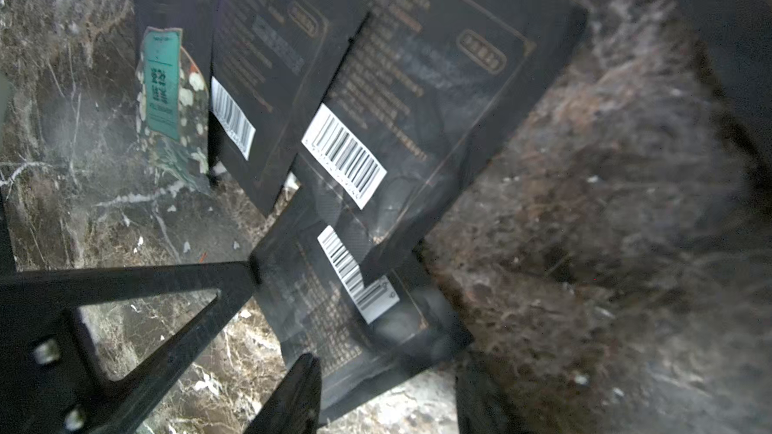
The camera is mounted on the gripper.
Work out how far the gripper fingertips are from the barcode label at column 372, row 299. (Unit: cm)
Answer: 2.0 centimeters.
